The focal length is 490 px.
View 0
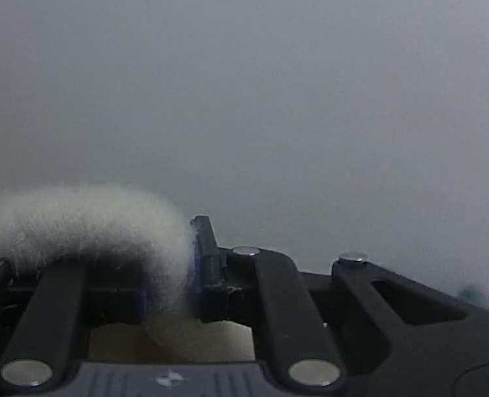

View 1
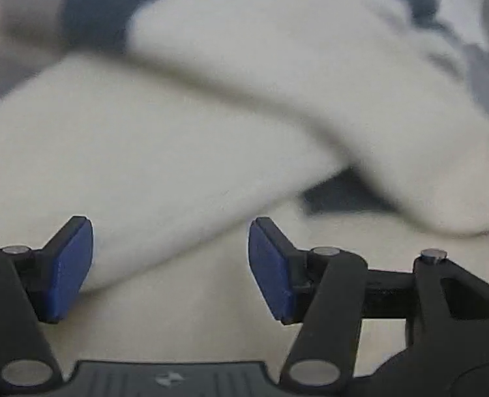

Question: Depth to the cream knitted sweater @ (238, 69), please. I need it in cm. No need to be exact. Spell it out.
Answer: Twenty-two centimetres

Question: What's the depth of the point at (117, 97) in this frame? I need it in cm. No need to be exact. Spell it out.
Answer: Twenty-one centimetres

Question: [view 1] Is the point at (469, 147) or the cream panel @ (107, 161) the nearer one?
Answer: The cream panel @ (107, 161)

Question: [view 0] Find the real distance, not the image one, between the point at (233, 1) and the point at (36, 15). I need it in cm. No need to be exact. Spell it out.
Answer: Forty-five centimetres

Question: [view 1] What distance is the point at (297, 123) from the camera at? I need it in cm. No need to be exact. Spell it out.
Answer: Twenty-four centimetres

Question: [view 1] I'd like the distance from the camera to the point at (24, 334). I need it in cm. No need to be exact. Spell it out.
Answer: Seven centimetres

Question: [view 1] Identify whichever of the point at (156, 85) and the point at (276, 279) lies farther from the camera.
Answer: The point at (156, 85)

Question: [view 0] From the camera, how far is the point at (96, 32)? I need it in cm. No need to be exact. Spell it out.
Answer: One hundred two centimetres

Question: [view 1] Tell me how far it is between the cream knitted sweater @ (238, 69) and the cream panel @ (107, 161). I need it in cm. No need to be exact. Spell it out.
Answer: Eight centimetres

